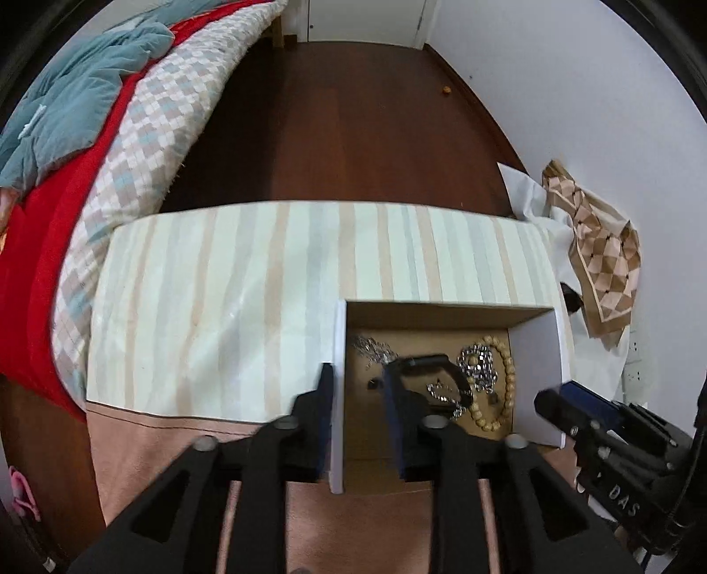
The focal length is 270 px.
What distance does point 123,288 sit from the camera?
212 mm

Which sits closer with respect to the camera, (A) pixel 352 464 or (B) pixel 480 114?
(A) pixel 352 464

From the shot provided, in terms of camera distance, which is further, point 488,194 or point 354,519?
point 488,194

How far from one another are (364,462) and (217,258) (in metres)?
0.228

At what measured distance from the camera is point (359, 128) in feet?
3.048

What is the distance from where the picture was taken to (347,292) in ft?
0.786

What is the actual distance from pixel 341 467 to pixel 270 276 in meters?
0.167

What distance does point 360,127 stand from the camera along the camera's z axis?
3.050 ft

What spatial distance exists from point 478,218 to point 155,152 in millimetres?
457

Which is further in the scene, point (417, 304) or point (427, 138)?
point (427, 138)

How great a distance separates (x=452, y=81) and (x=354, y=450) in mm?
1870

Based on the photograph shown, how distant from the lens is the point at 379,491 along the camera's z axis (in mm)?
130

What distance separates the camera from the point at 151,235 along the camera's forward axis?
0.234 metres

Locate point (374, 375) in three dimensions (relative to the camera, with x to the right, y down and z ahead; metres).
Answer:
(0.015, 0.063, 0.219)

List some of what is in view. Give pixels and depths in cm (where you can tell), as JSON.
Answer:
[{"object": "silver chain", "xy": [480, 369]}, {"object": "black band", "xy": [424, 364]}, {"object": "striped cloth", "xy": [230, 309], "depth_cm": 21.6}, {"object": "open cardboard box", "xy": [338, 398]}, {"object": "bed", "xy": [89, 133]}, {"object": "wooden bead bracelet", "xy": [508, 384]}]

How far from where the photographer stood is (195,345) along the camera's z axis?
200 millimetres

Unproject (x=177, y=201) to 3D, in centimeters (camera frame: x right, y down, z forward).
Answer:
(-61.2, -33.9, 74.1)

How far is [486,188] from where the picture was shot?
90.9 cm
